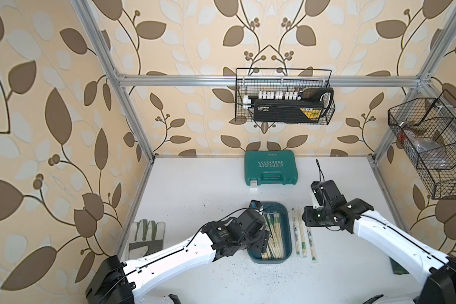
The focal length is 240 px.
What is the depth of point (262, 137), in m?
1.169
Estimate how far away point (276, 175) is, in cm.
110.1
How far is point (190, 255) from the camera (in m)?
0.496
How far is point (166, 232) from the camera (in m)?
0.972
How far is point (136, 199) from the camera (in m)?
1.131
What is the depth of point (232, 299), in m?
0.811
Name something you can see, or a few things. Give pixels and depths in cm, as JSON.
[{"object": "green tool case", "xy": [262, 167], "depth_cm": 111.7}, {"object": "plastic bag in basket", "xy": [431, 153], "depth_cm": 71.2}]
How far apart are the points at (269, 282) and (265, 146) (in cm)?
65.5
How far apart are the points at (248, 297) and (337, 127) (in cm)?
83.6
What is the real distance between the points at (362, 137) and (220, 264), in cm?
89.9
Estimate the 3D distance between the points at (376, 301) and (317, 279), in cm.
22.0
